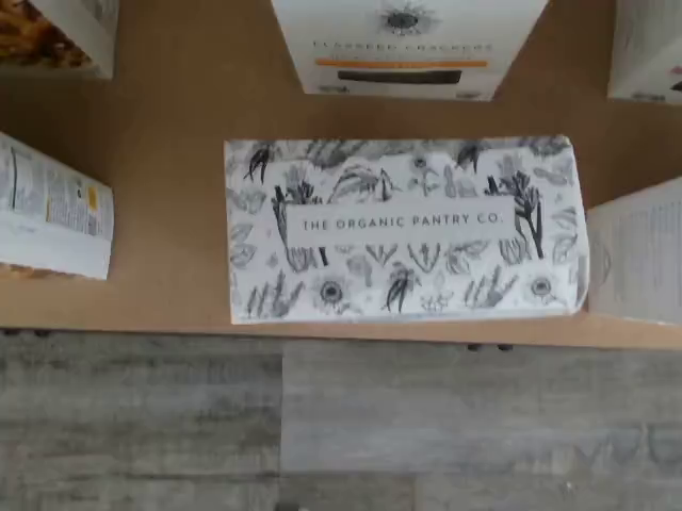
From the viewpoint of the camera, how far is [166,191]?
407 millimetres

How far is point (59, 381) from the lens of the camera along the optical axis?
0.477 meters

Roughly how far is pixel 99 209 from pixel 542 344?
281 mm

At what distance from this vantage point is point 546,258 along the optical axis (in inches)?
8.44

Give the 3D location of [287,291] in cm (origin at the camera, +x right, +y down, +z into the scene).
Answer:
(-2.2, 0.8, 21.9)

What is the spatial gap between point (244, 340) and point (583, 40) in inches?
12.14

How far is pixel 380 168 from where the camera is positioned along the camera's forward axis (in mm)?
216

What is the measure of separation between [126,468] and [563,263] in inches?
14.82

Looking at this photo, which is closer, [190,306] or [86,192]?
[86,192]

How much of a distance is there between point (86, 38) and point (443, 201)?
262mm

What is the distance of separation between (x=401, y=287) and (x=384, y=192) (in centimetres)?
3.3

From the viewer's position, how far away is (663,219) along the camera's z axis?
0.298m

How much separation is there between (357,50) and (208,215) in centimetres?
14.4

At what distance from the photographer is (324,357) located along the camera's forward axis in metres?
0.474

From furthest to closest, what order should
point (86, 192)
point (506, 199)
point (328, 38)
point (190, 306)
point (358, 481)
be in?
point (358, 481) > point (190, 306) > point (86, 192) > point (328, 38) > point (506, 199)

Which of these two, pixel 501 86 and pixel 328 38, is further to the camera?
pixel 501 86

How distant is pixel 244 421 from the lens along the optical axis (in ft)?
1.545

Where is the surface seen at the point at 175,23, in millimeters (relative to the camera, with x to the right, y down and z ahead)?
(-112, -156, 415)

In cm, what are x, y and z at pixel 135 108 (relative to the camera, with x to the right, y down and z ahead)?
(-13.6, -10.1, 41.0)

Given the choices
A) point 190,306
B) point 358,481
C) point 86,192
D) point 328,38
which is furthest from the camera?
point 358,481

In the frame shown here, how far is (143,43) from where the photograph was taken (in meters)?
0.414

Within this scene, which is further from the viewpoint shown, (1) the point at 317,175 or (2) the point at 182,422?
(2) the point at 182,422

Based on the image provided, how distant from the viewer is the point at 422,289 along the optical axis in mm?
217
